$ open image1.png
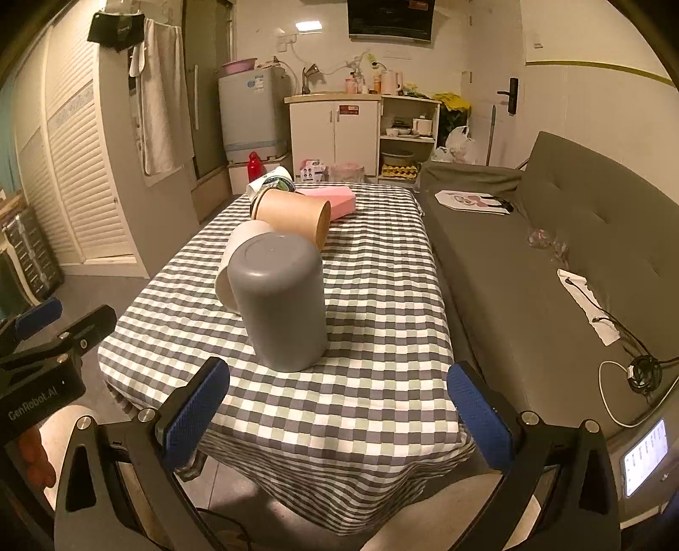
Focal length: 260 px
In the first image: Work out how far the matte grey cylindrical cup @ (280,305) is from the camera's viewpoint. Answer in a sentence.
The camera is 16.7 centimetres from the matte grey cylindrical cup @ (280,305).
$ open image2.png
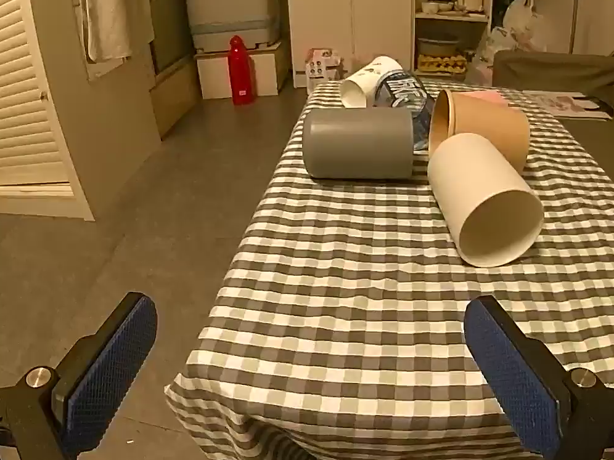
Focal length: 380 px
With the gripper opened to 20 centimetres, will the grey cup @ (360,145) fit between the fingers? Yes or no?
Yes.
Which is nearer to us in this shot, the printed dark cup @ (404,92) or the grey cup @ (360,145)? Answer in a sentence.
That would be the grey cup.
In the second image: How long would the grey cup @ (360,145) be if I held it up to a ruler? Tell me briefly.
10.3 centimetres, roughly.
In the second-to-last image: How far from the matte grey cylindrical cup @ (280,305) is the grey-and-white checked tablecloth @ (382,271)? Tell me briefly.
approx 18.2 centimetres
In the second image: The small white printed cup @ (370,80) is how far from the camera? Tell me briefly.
Around 49.4 centimetres.
